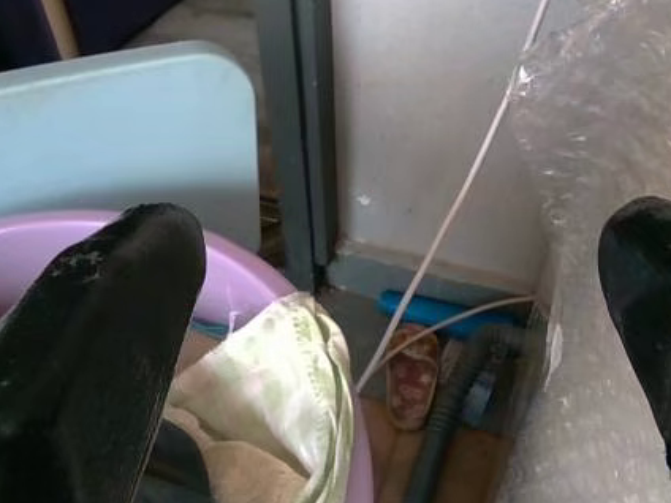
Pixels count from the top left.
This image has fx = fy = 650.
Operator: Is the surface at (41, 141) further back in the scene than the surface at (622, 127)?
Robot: Yes.
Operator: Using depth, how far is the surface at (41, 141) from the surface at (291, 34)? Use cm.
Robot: 42.4
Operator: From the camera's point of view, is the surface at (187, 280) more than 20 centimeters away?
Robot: No.
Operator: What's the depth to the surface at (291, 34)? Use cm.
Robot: 72.7
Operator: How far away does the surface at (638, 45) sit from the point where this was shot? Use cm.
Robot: 14.0
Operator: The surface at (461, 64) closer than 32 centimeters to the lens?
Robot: No.
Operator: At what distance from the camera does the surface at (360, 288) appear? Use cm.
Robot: 97.6
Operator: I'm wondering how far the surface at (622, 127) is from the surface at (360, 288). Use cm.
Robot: 82.5
